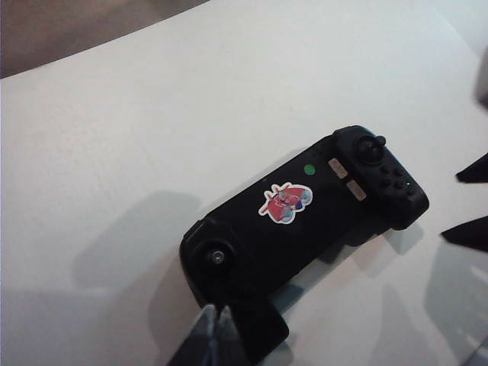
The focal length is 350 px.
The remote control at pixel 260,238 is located 179 mm from the end effector's fingertips.
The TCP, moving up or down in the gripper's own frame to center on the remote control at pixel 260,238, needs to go 90 mm down.
